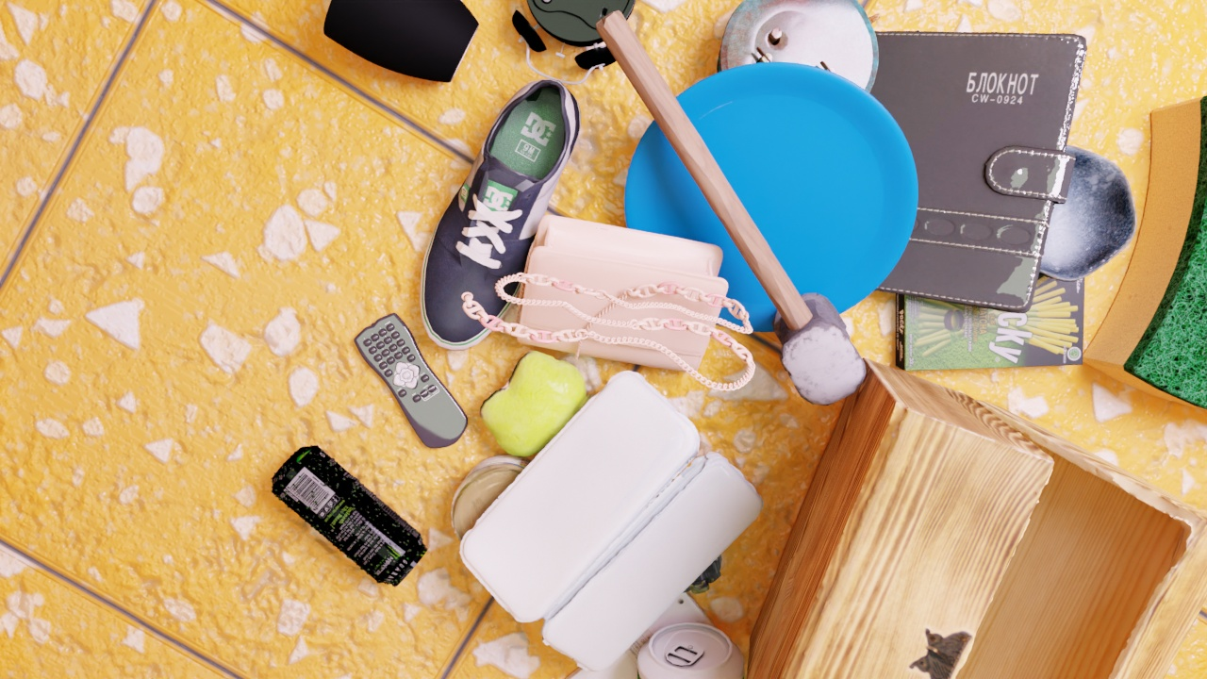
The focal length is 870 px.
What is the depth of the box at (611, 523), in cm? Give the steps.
Edges: (695, 427), (512, 616)
Real size ~ 21.1 cm
Size in pixels = sqrt((695 - 512)**2 + (616 - 427)**2) = 263 px
Distance = focal length * real size / size in pixels = 870 * 21.1 / 263 = 69.8 cm
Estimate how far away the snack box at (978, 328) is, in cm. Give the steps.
Edges: (895, 328), (1082, 319)
Real size ~ 15.7 cm
Size in pixels = sqrt((1082 - 895)**2 + (328 - 319)**2) = 187 px
Distance = focal length * real size / size in pixels = 870 * 15.7 / 187 = 73.0 cm
